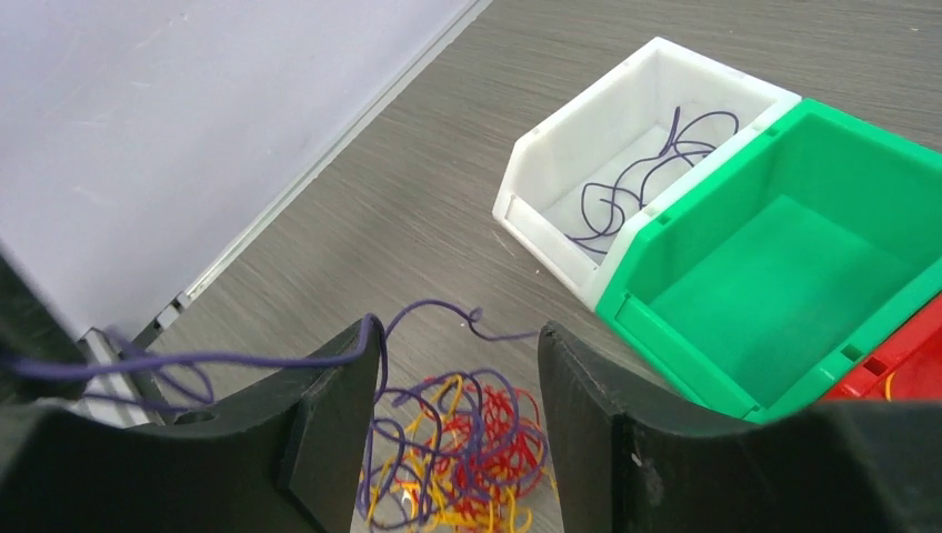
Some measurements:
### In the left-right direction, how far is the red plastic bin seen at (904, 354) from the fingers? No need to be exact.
20cm right

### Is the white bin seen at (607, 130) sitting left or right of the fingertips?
right

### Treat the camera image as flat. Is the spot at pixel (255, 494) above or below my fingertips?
below

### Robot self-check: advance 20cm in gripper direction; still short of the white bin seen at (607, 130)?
yes

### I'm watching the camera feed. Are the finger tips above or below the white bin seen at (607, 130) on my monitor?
below

